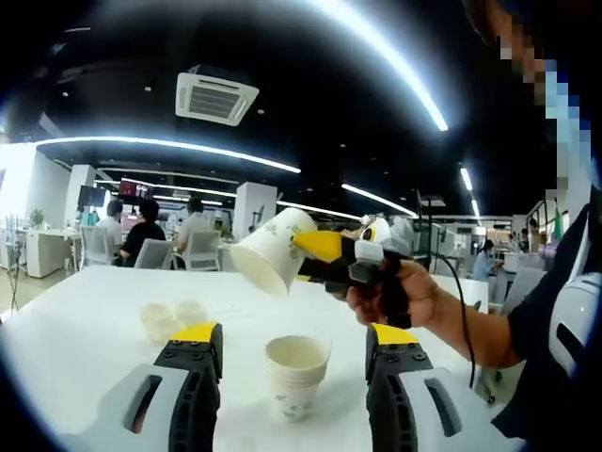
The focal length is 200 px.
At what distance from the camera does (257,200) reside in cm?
491.3

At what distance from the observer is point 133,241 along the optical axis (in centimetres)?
146.1

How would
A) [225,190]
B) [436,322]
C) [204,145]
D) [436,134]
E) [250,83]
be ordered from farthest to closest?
[225,190] > [204,145] > [436,134] > [250,83] > [436,322]

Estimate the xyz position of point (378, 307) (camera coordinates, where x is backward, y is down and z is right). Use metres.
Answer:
(-0.239, 0.095, 0.108)

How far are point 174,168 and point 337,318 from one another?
5730 mm

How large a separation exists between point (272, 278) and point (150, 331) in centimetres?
23.0

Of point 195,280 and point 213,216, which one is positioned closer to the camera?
point 195,280

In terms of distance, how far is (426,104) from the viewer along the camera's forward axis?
1545 millimetres

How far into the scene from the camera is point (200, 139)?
10.215ft

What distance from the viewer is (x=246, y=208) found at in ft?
15.76

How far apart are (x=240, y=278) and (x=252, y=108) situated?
2.40 meters

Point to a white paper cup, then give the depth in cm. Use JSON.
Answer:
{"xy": [273, 250], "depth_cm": 18.5}

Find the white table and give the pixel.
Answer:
(85, 330)

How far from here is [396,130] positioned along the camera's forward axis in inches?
93.91

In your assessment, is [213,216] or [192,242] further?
[213,216]

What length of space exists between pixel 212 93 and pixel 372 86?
1.84 metres

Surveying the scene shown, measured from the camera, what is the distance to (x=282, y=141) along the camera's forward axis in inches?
126.78

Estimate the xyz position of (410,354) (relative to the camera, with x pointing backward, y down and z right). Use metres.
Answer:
(-0.068, 0.053, 0.051)

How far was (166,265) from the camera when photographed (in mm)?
1763
